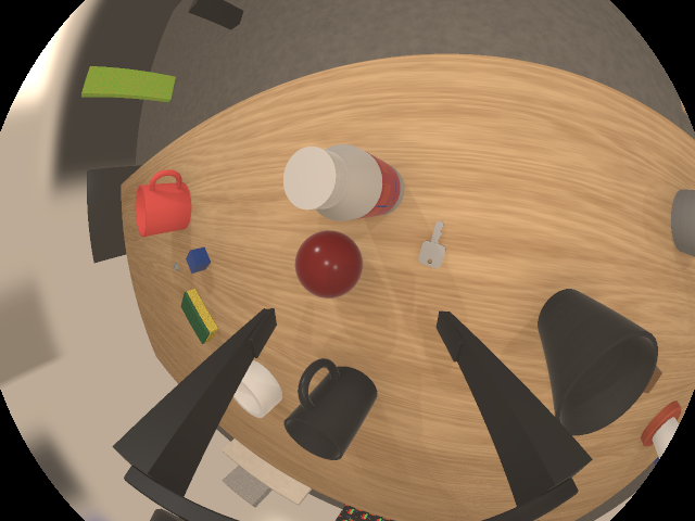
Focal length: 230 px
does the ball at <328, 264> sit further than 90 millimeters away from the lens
yes
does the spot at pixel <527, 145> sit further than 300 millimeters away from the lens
no
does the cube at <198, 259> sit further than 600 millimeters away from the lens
no
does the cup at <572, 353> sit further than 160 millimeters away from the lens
no
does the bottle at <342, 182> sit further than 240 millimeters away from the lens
no
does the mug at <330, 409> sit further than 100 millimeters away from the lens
yes
